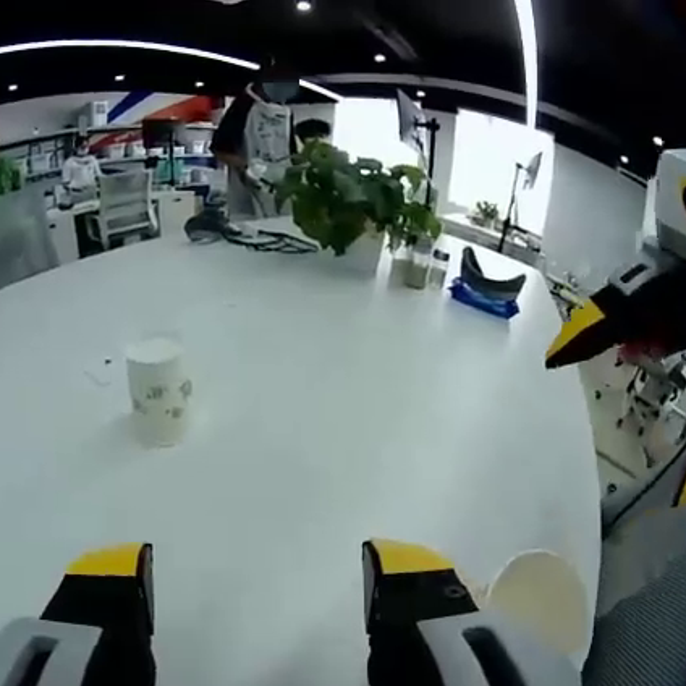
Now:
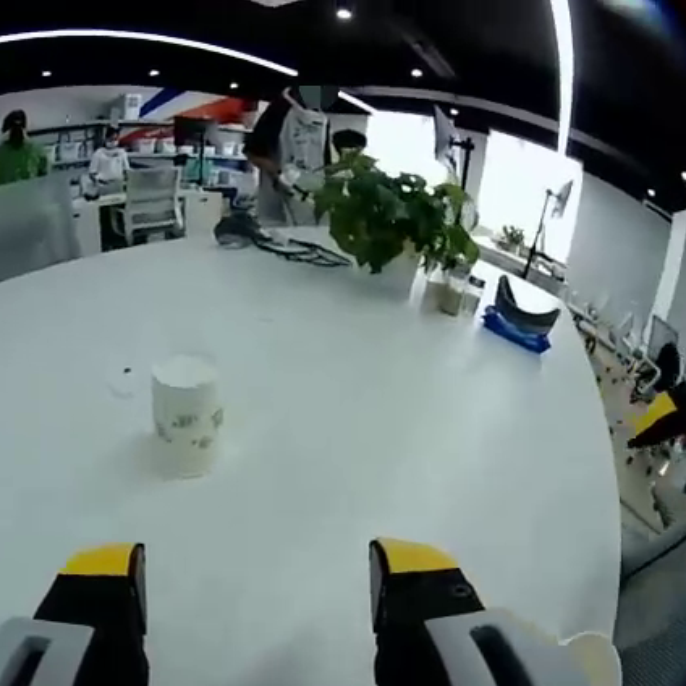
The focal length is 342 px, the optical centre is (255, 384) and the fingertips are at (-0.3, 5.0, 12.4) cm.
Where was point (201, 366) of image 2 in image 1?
[170, 346]
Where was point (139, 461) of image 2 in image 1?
[120, 440]
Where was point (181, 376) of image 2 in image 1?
[152, 355]
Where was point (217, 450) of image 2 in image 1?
[189, 420]
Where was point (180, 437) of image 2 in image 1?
[153, 408]
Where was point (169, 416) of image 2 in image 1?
[143, 390]
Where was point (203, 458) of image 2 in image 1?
[175, 428]
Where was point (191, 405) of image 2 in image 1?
[161, 378]
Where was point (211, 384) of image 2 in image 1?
[178, 358]
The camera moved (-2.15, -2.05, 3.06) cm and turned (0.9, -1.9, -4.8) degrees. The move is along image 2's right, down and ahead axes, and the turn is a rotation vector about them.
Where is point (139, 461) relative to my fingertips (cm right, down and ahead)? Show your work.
Match in image 1: (120, 440)
Lens distortion: too large to triangulate
Depth: about 28.1 cm
Right of the camera: about -10.1 cm
Down from the camera: about 6.8 cm
From the fingertips = (right, down, depth) - fingertips = (-10.1, 6.8, 28.1) - (-0.3, 5.0, 12.4) = (-9.8, 1.8, 15.7) cm
Would closing now pinch that exact spot? no
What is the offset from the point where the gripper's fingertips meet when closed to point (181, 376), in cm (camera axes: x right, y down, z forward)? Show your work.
Match in image 1: (152, 355)
Lens distortion: too large to triangulate
Depth: about 24.6 cm
Right of the camera = (x - centre x) * depth / focal length = (181 - 255) * 24.6 / 342 = -5.3 cm
Down from the camera = (y - centre y) * depth / focal length = (376 - 384) * 24.6 / 342 = -0.6 cm
From the fingertips = (right, down, depth) - fingertips = (-5.3, -0.6, 24.6) - (-0.3, 5.0, 12.4) = (-5.0, -5.6, 12.2) cm
Would closing now pinch that exact spot? no
